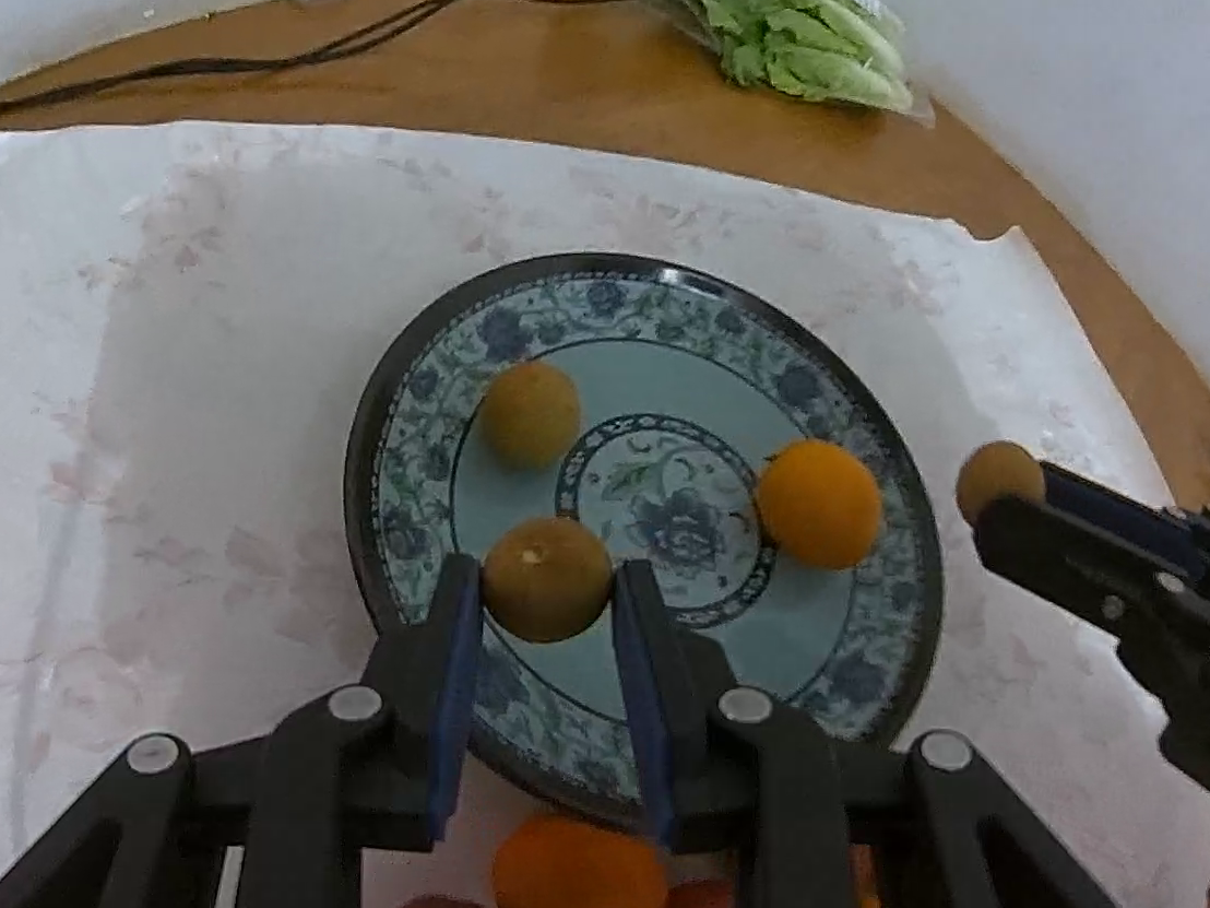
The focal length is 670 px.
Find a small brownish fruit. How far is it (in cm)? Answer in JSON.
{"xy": [546, 573], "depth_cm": 11.3}
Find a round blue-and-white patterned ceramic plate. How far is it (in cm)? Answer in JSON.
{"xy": [691, 375], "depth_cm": 21.5}
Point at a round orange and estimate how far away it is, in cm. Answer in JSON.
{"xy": [819, 504], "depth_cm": 16.7}
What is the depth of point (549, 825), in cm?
11.4
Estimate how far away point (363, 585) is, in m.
0.137
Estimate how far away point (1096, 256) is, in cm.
45.3
